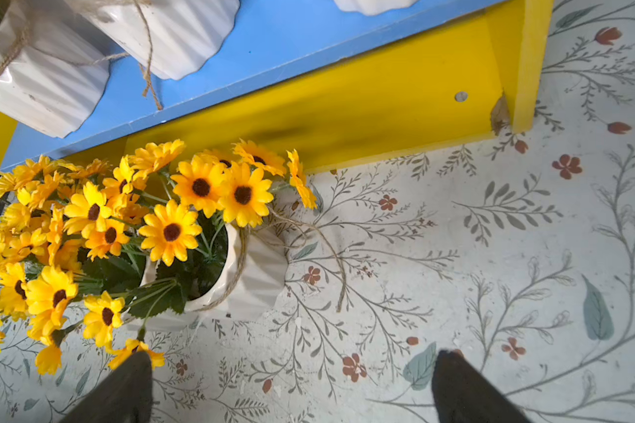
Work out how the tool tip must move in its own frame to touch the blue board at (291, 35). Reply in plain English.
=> Estimate: 0.7 cm to the left, 7.2 cm up and 16.5 cm forward.
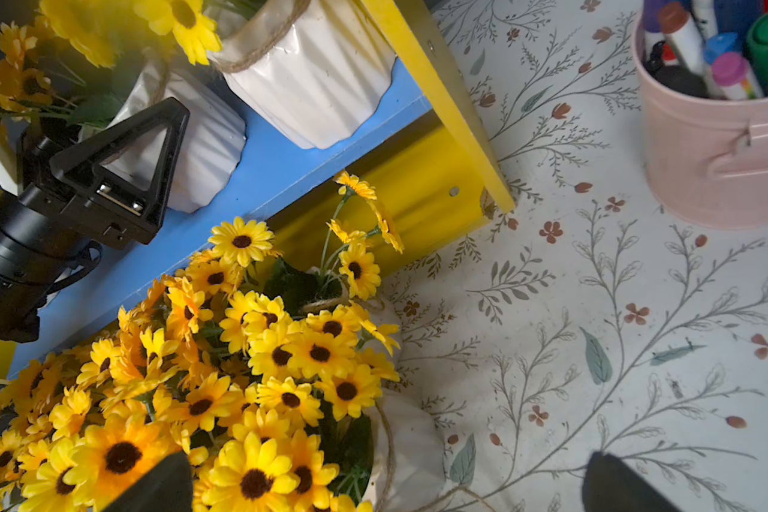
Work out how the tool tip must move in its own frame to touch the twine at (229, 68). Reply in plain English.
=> Estimate: 8.9 cm to the left, 7.2 cm up and 16.8 cm forward.
